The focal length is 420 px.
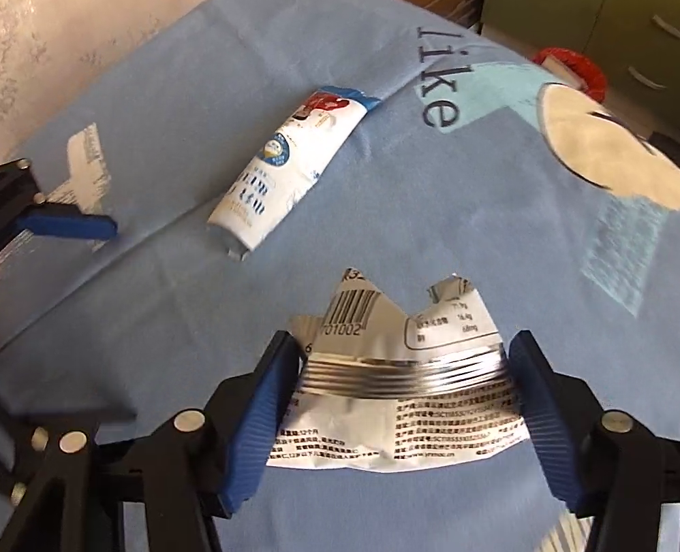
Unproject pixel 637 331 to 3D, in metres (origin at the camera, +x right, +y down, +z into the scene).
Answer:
(0.141, 0.030, 0.164)

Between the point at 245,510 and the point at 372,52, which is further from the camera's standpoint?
the point at 372,52

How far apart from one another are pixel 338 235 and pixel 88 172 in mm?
180

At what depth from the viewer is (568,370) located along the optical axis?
0.16 m

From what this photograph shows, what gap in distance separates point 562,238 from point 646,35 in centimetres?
123.6

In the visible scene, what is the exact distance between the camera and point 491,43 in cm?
23.0

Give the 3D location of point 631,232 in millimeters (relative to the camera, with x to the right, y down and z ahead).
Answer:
(152, -20, 180)

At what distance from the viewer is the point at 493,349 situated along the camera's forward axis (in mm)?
104

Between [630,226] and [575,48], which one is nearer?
[630,226]

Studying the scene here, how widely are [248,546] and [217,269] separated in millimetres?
128

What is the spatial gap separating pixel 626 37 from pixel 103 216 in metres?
1.39

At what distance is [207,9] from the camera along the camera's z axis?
0.30m

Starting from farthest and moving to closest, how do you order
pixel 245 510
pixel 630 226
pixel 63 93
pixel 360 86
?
pixel 63 93, pixel 360 86, pixel 630 226, pixel 245 510

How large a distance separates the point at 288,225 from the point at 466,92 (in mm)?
132

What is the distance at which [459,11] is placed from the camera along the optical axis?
113.0 centimetres

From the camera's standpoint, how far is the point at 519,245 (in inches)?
7.45

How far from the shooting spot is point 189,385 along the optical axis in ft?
0.58

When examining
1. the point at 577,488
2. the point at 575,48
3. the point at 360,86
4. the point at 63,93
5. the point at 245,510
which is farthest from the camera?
the point at 575,48

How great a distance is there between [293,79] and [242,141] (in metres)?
0.06

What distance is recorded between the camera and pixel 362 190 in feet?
0.69

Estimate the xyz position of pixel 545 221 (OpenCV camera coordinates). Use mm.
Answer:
(103, -27, 192)

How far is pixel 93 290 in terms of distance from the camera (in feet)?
0.66

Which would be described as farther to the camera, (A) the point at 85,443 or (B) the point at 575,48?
(B) the point at 575,48
